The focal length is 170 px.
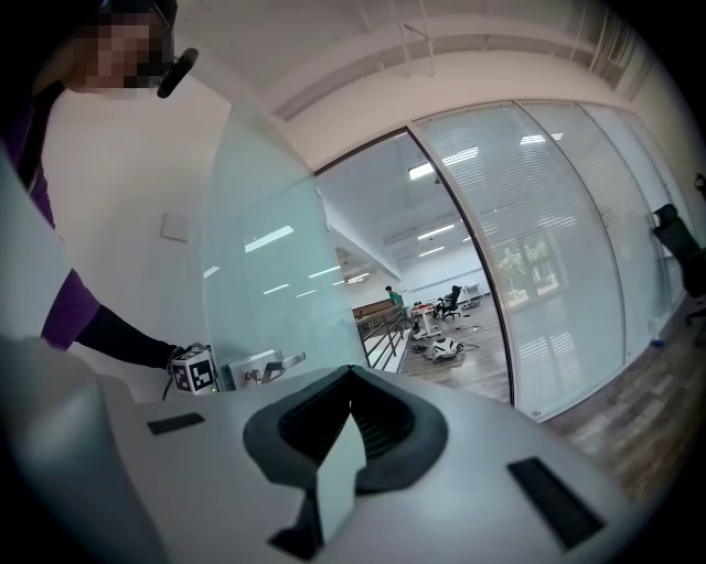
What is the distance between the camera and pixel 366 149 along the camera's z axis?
1116 mm

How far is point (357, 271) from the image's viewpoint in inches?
131.60

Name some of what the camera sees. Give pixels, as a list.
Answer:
- door (265, 275)

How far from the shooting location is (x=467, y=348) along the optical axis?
2.277 meters

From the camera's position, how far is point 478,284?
11.248 feet

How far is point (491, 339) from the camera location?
218.4cm

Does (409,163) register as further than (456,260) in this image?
No

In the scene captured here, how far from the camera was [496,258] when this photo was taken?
75.9 cm

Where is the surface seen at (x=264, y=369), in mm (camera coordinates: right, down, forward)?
(-204, 200, 328)

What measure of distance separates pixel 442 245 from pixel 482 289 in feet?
4.802

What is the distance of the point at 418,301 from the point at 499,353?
2.166 metres

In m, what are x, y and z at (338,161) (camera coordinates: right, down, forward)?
(-0.128, -0.993, 1.188)

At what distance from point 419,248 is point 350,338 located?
3423 mm

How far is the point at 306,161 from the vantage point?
48.57 inches

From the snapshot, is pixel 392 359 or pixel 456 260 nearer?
pixel 392 359

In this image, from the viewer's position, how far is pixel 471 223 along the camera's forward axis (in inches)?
32.05

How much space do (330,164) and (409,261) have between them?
10.287 ft

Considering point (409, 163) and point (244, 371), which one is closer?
point (244, 371)
